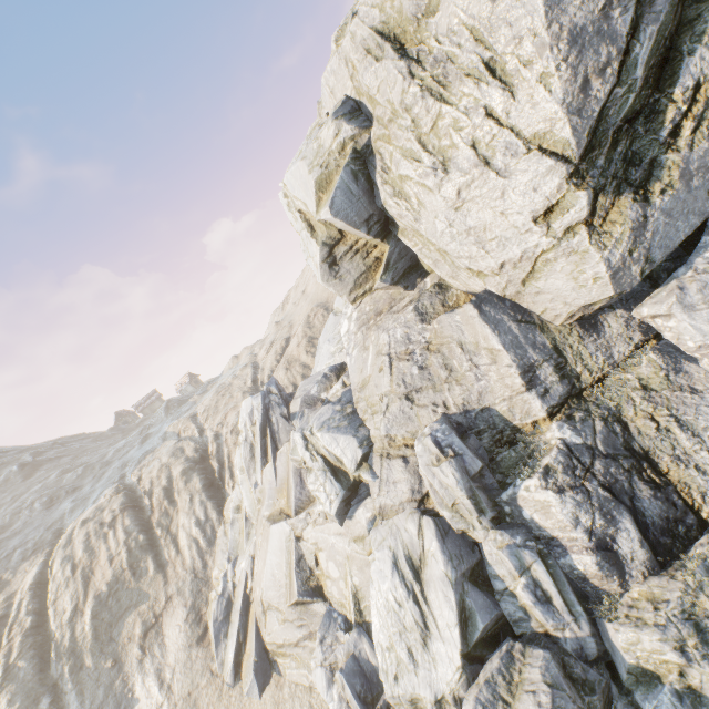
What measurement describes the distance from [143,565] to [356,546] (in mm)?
22970

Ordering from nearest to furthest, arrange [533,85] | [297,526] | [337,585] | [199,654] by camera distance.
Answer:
[533,85], [337,585], [297,526], [199,654]

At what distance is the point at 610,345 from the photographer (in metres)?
12.1

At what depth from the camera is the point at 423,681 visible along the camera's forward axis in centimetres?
1166

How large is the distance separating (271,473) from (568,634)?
1708 centimetres

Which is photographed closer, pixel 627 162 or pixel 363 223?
pixel 627 162

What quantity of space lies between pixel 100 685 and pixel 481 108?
1473 inches

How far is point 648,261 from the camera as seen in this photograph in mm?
10477

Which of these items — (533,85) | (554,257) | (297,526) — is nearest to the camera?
(533,85)

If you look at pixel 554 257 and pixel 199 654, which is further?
pixel 199 654

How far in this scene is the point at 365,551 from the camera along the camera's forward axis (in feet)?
53.8

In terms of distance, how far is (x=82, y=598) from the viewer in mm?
28641

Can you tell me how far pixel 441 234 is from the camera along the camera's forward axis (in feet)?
45.6

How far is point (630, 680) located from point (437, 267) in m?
14.5

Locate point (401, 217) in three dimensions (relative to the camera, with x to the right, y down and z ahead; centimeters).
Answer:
(205, -597, 1547)

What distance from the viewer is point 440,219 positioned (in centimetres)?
1366

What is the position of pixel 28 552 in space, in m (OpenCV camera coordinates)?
(-36.50, 22.12, 39.66)

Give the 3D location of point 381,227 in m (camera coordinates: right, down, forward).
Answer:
(1.30, -6.09, 17.03)

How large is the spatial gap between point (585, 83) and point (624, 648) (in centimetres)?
1494

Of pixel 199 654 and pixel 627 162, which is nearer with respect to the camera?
pixel 627 162

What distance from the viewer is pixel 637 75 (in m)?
9.28

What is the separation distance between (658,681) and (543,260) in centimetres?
1169

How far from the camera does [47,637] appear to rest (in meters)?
27.9
